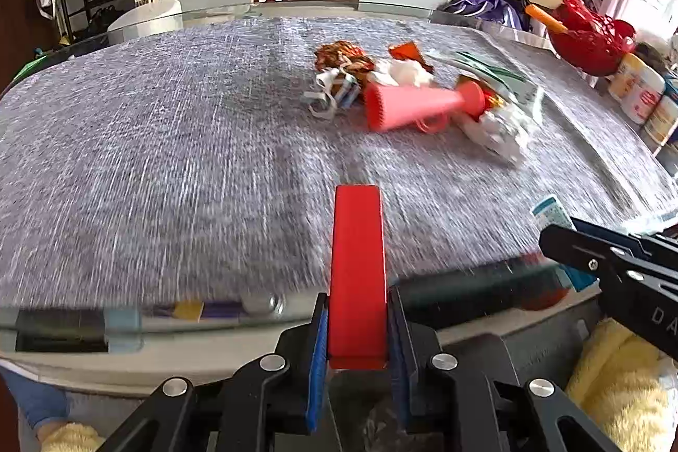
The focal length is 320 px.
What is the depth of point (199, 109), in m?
0.228
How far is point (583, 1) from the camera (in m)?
1.254
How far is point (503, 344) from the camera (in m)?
0.304
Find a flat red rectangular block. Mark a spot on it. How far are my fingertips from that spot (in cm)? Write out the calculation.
Where the fingertips would meet: at (359, 304), depth ≈ 13.1 cm
Flat red rectangular block: at (357, 271), depth ≈ 11.6 cm
Forward = object depth - fingertip depth = 11.6 - 13.1 = -1.5 cm
Right of the fingertips ≈ 0.0 cm
Down from the fingertips ≈ -1.6 cm
Total distance = √(forward² + right² + down²) = √((-1.5)² + 0.0² + (-1.6)²) = 2.2 cm
